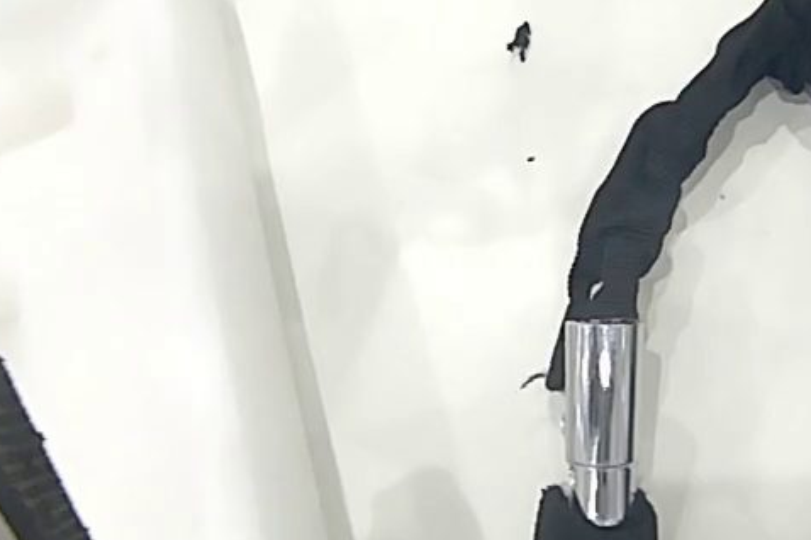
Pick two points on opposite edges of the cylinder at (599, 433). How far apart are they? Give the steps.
Actual size ≈ 4.9 cm
Endpoints: (599, 320), (599, 527)
Apparent size = 527 − 320 = 207 px
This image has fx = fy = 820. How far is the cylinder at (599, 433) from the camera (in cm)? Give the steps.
Depth = focal length × actual size ÷ apparent size = 820 × 4.9 ÷ 207 = 19.4 cm
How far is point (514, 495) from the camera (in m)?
0.23
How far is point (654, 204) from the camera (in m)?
0.22
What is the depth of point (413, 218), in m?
0.27
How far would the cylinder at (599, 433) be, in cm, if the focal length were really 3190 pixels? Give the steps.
Depth = focal length × actual size ÷ apparent size = 3190 × 4.9 ÷ 207 = 75.5 cm
